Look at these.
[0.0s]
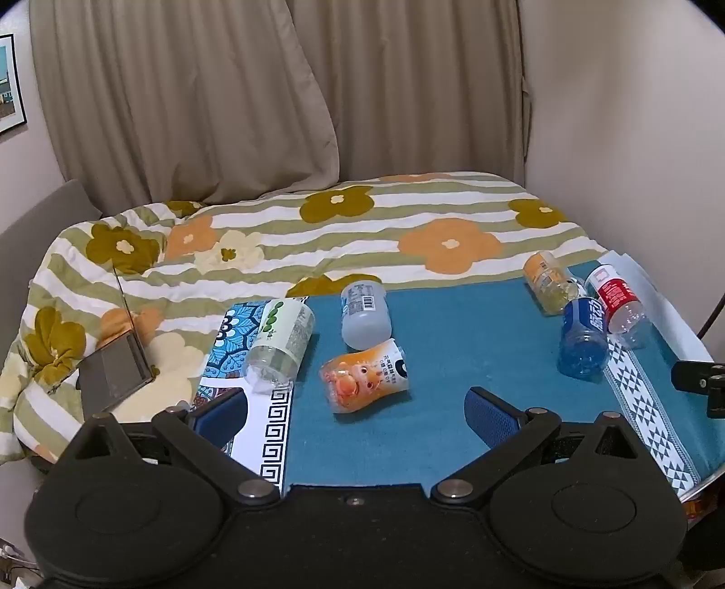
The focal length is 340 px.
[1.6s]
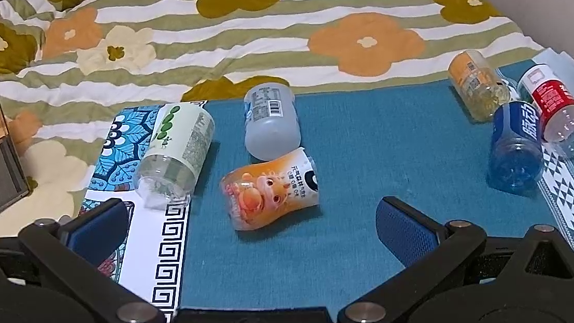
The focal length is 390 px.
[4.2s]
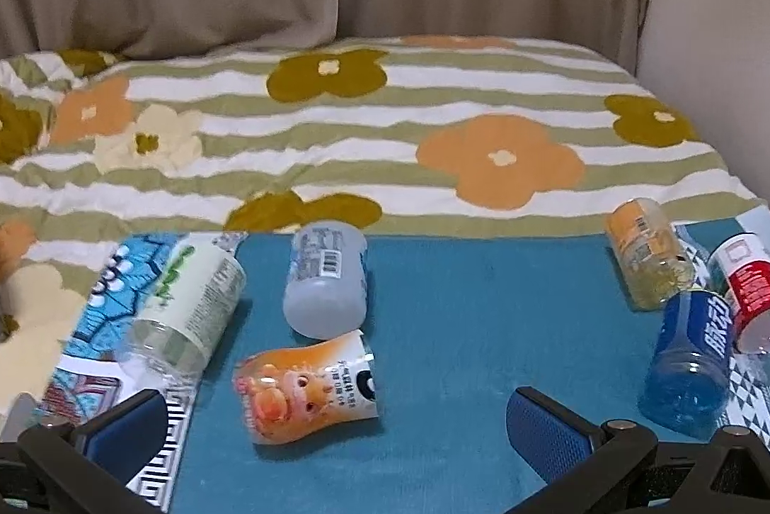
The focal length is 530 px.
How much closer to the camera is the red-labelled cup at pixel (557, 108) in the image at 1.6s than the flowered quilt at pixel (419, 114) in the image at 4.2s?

62.4 cm.

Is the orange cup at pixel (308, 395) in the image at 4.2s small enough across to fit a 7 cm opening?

Yes.

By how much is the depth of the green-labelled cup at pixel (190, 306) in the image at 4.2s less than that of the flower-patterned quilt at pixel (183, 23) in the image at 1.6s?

76.9 cm.

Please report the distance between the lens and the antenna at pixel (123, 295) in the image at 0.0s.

Around 81.8 cm.

